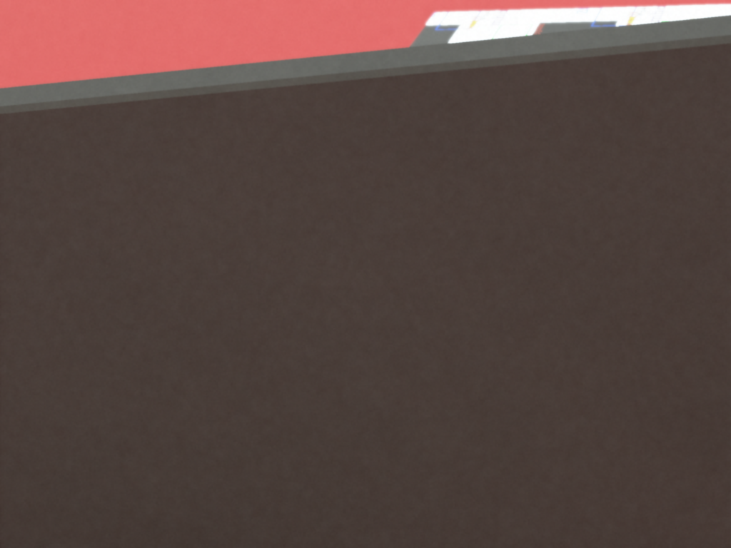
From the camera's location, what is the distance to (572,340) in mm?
315

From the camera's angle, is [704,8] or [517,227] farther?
[704,8]

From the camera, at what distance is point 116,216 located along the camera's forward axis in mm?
305

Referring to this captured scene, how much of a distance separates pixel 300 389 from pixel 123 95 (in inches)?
3.17

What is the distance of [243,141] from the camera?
0.949 feet

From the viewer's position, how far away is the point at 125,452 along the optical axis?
1.165 ft

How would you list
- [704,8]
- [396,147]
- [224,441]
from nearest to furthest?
[396,147], [224,441], [704,8]

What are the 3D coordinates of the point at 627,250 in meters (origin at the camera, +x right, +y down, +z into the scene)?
(0.050, -0.004, 0.297)

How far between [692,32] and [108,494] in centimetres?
17.8

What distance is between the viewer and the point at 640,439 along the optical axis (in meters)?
0.333

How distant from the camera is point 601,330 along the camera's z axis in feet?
1.026

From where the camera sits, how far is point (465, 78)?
0.899 ft

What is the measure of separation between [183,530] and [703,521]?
121mm

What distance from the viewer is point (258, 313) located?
32.0 centimetres

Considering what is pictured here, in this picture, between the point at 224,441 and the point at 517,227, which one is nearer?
the point at 517,227

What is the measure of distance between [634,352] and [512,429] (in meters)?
0.035

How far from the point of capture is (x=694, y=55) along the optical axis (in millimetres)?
266

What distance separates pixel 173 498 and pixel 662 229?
13.7 centimetres

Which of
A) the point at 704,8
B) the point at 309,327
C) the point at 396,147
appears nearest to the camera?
the point at 396,147

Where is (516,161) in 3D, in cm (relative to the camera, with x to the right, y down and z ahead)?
(2.7, -2.0, 28.6)

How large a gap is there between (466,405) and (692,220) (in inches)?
2.69

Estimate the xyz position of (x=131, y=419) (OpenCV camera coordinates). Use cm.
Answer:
(-5.2, 3.2, 34.7)
